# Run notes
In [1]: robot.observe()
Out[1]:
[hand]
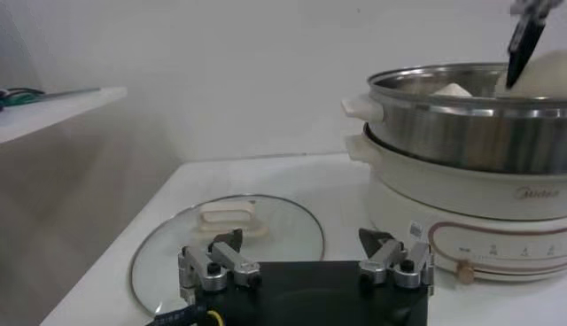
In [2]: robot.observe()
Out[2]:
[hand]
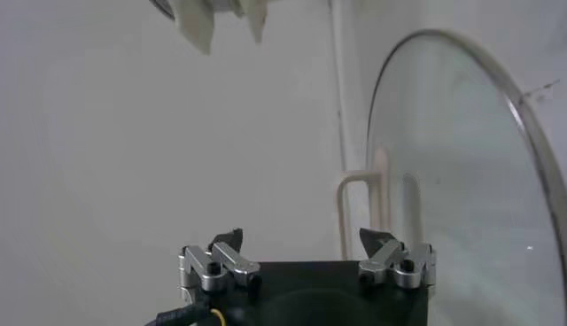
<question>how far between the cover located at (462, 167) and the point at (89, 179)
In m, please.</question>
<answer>around 0.67 meters</answer>
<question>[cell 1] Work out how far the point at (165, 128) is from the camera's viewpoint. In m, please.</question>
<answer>around 0.73 meters</answer>
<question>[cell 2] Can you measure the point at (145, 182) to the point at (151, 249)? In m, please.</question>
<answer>around 0.14 meters</answer>
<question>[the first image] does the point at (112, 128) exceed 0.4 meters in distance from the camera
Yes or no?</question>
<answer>yes</answer>
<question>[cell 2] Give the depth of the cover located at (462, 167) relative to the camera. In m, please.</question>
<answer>around 0.18 meters</answer>
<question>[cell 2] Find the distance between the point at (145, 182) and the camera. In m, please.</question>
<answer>around 0.60 meters</answer>
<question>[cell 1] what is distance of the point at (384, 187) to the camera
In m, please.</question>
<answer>around 0.39 meters</answer>
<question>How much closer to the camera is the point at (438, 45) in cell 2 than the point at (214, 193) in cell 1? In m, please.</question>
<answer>0.41 meters</answer>
